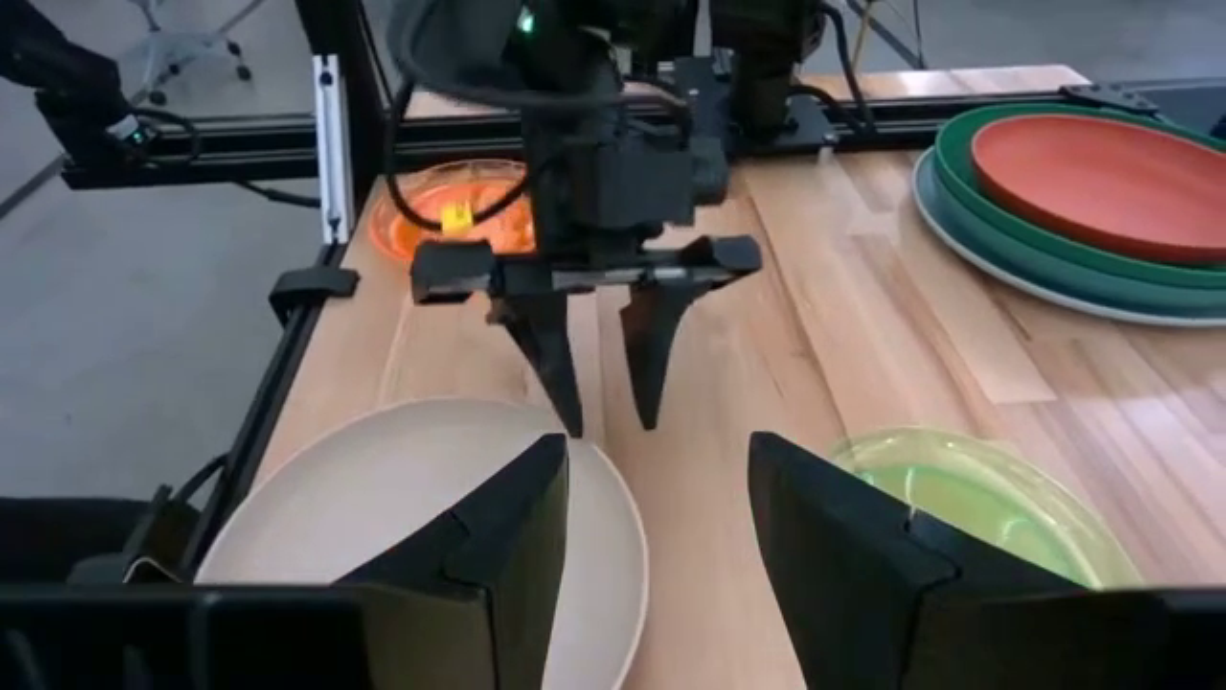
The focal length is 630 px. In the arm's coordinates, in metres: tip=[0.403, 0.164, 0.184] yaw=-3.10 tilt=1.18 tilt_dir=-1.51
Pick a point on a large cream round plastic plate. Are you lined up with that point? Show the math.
Large cream round plastic plate: pixel (368, 485)
Spot straight below the gripper: below the image
Offset right in the image ~ -0.146 m
Offset up in the image ~ 0.124 m
Image right, in the arm's axes = (cos(yaw), sin(yaw)) = (cos(-3.10), sin(-3.10)) = (-0.999, -0.042)
Image up, in the arm's axes = (-sin(yaw), cos(yaw)) = (0.042, -0.999)
Move = offset right * image right + offset up * image up = -0.146 * (-0.999, -0.042) + 0.124 * (0.042, -0.999) = (0.151, -0.118) m
Target = tip + move = (0.403, 0.164) + (0.151, -0.118) = (0.554, 0.046) m
Length of the move = sqrt(0.151**2 + (-0.118)**2) = 0.192 m
Lined up (within 0.02 m)? 0.192 >= 0.02, so no
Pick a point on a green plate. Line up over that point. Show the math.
Green plate: pixel (951, 476)
Spot straight below the gripper: below the image
Offset right in the image ~ 0.161 m
Offset up in the image ~ 0.126 m
Image right, in the arm's axes = (cos(yaw), sin(yaw)) = (cos(-3.10), sin(-3.10)) = (-0.999, -0.042)
Image up, in the arm's axes = (-sin(yaw), cos(yaw)) = (0.042, -0.999)
Move = offset right * image right + offset up * image up = 0.161 * (-0.999, -0.042) + 0.126 * (0.042, -0.999) = (-0.156, -0.133) m
Target = tip + move = (0.403, 0.164) + (-0.156, -0.133) = (0.247, 0.031) m
Length of the move = sqrt((-0.156)**2 + (-0.133)**2) = 0.205 m
Already lined up (within 0.02 m)? 0.205 >= 0.02, so no
